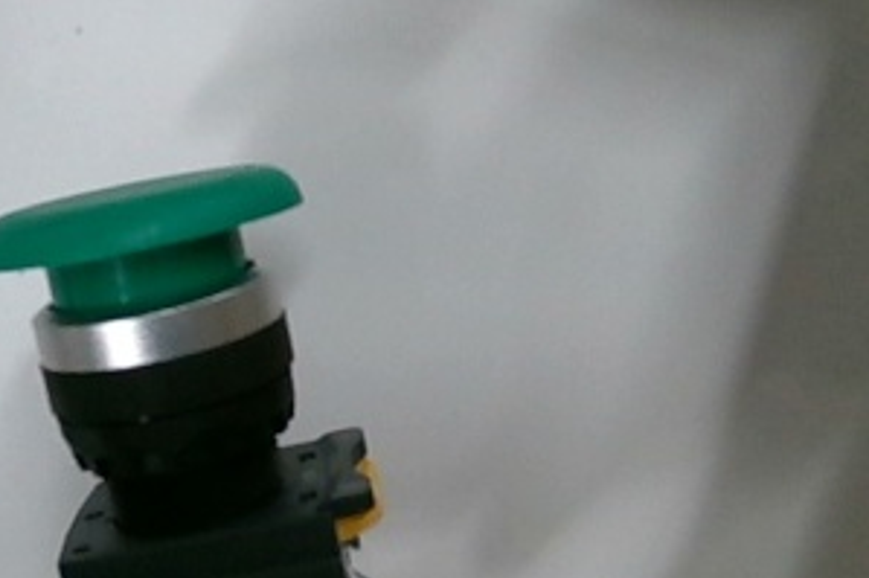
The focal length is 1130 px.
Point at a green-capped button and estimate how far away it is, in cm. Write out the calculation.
Location: (146, 245)
Endpoints: (128, 187), (152, 310)
Size in pixels = √((152 − 128)² + (310 − 187)²) = 125 px
Real size ≈ 1.4 cm
Depth = focal length × real size / size in pixels = 1130 × 1.4 / 125 = 12.7 cm
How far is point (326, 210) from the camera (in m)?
0.187
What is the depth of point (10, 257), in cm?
12.4
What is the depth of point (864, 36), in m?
0.187
